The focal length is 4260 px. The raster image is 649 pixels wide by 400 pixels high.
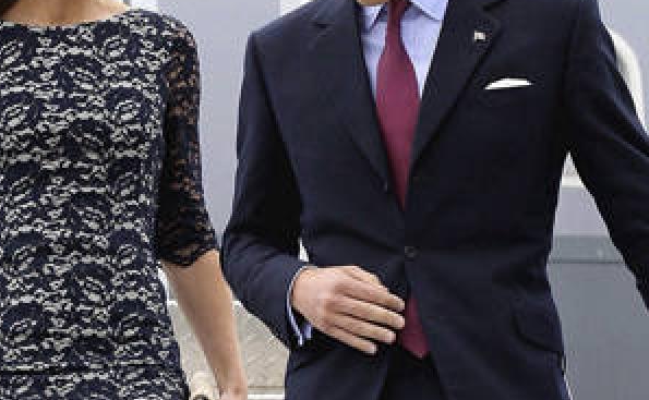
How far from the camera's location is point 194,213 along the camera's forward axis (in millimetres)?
6017

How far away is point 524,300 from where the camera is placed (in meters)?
4.82

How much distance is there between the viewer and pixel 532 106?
4.82 meters

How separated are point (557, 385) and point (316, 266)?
31 cm

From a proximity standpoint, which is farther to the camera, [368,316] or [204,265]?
[204,265]

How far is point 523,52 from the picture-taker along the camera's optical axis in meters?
4.83

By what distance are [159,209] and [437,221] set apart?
50.6 inches

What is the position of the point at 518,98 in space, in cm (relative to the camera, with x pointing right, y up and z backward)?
(22, 11, -481)

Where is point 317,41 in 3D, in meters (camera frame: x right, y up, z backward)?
(-0.01, 0.19, -5.01)

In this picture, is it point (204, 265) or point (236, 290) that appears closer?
point (236, 290)

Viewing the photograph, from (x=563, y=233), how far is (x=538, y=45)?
22.5ft

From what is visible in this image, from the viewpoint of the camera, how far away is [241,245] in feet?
16.8

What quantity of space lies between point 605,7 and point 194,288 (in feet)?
21.2

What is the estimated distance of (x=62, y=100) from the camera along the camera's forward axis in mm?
5713

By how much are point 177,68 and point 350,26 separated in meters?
0.98

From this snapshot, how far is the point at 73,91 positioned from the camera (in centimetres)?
574

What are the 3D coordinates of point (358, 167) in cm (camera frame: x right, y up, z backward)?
(4, 4, -485)

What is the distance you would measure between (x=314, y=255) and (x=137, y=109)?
77 centimetres

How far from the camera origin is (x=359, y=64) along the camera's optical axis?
16.1ft

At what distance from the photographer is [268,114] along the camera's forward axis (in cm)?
512

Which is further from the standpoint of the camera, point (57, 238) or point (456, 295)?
point (57, 238)
